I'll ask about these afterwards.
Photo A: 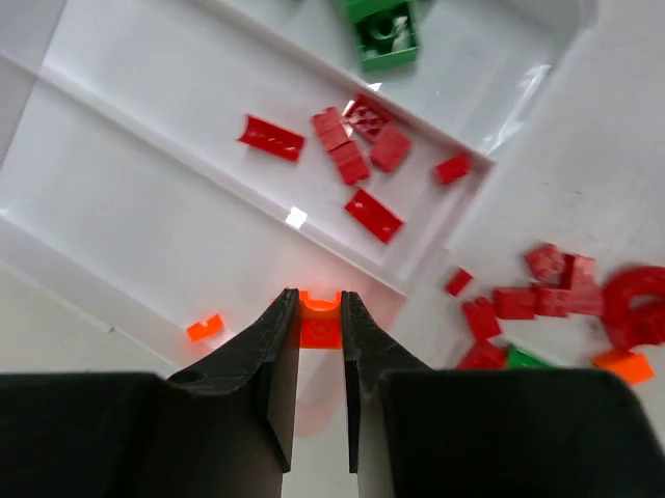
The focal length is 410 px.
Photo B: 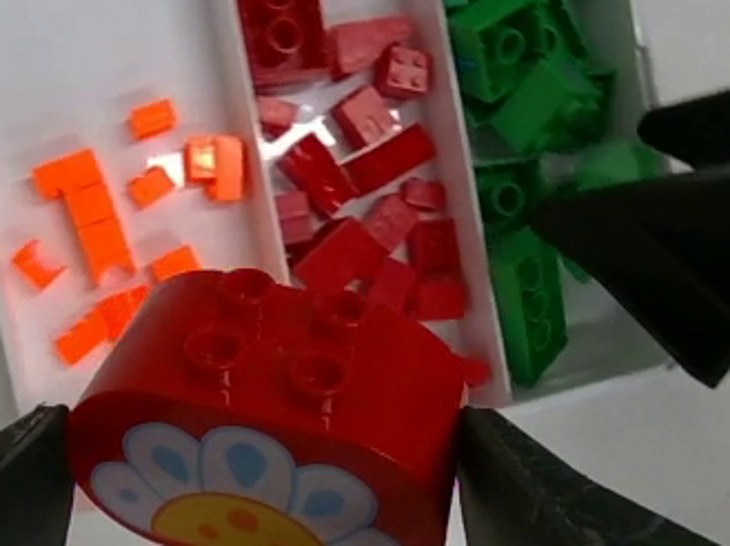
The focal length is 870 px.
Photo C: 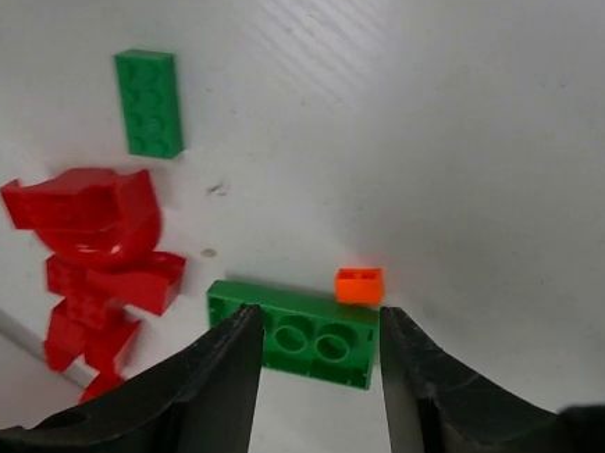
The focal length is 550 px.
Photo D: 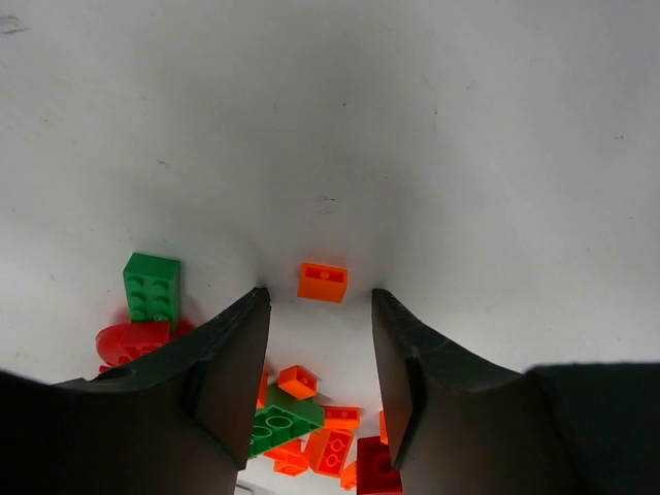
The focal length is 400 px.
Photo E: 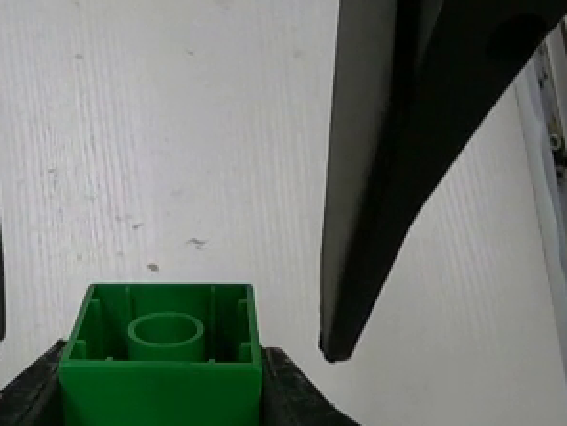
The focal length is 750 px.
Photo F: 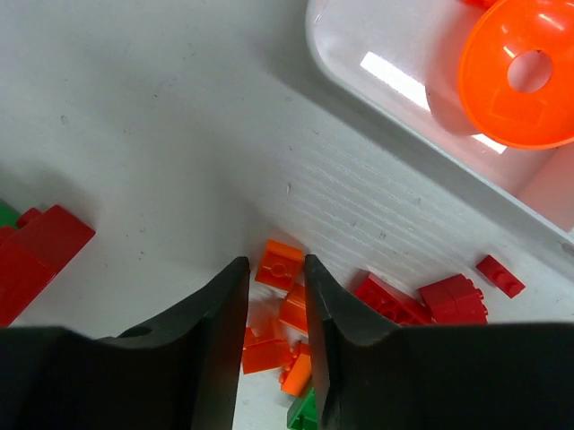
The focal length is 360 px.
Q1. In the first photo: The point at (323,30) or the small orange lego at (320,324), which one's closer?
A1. small orange lego at (320,324)

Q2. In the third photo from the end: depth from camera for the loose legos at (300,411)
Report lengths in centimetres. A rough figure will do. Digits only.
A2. 19

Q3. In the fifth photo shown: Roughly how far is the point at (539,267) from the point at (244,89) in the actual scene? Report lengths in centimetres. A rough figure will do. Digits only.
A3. 19

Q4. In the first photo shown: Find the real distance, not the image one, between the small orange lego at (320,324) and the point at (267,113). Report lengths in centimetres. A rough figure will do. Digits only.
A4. 15

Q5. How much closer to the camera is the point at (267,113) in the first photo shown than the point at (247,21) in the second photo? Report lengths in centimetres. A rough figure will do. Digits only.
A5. 10

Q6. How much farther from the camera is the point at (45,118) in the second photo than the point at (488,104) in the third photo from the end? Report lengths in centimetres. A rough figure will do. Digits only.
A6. 22

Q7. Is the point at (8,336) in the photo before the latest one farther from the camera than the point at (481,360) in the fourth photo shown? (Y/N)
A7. Y.

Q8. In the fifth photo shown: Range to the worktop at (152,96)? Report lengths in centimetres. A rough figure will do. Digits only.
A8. 42

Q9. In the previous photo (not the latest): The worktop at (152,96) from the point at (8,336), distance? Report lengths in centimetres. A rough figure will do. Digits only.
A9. 15

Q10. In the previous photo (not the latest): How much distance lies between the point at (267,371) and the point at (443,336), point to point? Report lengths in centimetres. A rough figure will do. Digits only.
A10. 29

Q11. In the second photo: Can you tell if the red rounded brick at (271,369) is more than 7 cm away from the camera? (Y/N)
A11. Y.

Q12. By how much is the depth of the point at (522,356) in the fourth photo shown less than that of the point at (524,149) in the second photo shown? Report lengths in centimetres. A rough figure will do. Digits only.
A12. 18

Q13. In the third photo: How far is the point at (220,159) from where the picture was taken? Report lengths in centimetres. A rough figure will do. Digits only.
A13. 19

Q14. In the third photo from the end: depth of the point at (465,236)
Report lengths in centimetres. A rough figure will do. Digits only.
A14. 13

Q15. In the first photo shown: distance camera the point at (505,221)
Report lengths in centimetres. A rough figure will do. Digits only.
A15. 23

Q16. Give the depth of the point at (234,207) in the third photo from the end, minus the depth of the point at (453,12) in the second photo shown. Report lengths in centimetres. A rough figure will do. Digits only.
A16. -23

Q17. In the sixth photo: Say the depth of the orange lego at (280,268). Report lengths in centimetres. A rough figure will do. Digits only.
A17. 15

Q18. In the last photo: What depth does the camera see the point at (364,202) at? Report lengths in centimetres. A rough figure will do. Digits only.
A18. 14

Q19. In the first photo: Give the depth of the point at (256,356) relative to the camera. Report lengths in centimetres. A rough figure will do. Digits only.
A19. 9

